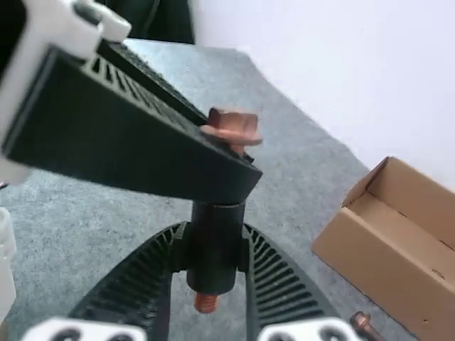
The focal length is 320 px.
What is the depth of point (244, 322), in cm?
26.5
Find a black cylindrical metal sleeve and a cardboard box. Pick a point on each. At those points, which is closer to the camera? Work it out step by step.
Black cylindrical metal sleeve: pixel (214, 231), depth ≈ 11.6 cm
Cardboard box: pixel (382, 266), depth ≈ 30.0 cm
Compare the depths: 11.6 < 30.0
Closer to the camera: black cylindrical metal sleeve
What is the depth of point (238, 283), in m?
0.290
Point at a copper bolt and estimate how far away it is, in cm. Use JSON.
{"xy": [206, 303], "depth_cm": 13.0}
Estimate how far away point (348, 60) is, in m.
0.542
